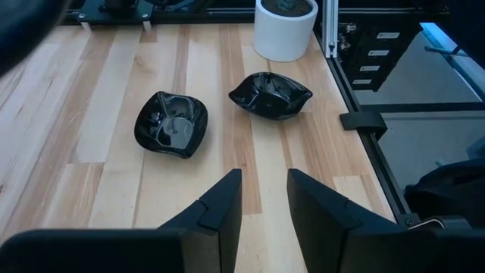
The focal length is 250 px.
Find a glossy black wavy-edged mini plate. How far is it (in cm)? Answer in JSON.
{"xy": [170, 125], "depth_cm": 29.7}
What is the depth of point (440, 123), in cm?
149.5
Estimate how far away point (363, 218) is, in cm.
6.3
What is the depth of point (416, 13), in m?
0.486
